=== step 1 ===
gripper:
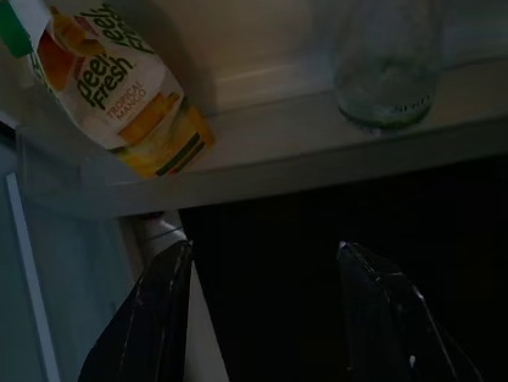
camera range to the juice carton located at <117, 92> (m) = 0.25
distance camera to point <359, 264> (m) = 0.10
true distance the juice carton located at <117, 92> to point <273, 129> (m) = 0.12
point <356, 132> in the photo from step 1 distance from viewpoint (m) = 0.34
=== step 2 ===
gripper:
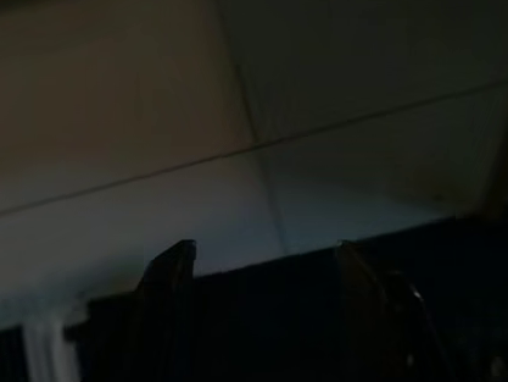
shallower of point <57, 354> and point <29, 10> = point <57, 354>
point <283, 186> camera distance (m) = 0.62
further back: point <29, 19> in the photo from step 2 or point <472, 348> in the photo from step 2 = point <29, 19> in the photo from step 2
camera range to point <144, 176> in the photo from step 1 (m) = 0.31
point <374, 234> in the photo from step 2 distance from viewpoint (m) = 0.59
